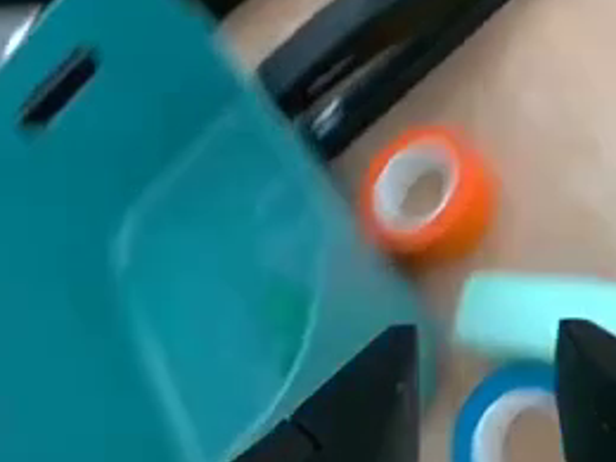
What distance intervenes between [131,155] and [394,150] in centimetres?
17.3

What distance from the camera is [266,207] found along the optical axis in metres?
0.443

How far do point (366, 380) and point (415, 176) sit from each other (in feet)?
0.948

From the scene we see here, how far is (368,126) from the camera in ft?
1.363

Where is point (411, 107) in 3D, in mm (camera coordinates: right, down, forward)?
(55, -65, 403)

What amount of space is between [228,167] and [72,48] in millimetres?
111

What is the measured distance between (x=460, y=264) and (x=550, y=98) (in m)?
0.090

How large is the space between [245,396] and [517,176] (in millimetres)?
181

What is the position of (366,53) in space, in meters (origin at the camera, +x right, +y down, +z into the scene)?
(0.030, -0.088, 0.379)

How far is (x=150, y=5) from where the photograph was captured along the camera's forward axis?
40.7 cm

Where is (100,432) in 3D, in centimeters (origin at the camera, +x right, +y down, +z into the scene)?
(-10.2, 10.1, 40.3)

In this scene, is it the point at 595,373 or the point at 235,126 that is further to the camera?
the point at 235,126

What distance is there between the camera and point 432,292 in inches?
14.02

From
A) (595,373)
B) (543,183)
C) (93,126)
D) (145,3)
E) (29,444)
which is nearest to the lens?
(595,373)

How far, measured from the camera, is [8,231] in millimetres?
448

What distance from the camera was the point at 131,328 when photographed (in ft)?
1.561

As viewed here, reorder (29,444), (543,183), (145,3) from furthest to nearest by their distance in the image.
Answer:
(145,3) > (29,444) > (543,183)

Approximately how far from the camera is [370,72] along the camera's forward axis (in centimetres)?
40.6

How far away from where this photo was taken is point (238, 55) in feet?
1.667

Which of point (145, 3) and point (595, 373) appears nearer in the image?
point (595, 373)

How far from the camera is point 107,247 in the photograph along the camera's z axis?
0.494 meters

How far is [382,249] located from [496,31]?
0.423ft

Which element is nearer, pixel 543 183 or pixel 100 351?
pixel 543 183
